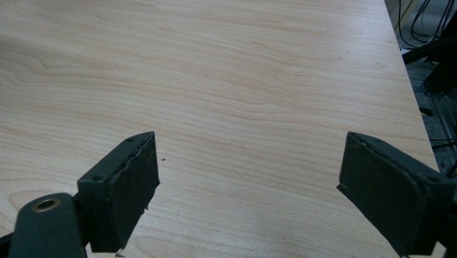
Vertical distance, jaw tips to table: 1.9 in
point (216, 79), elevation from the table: 0.0 in
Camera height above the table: 5.5 in
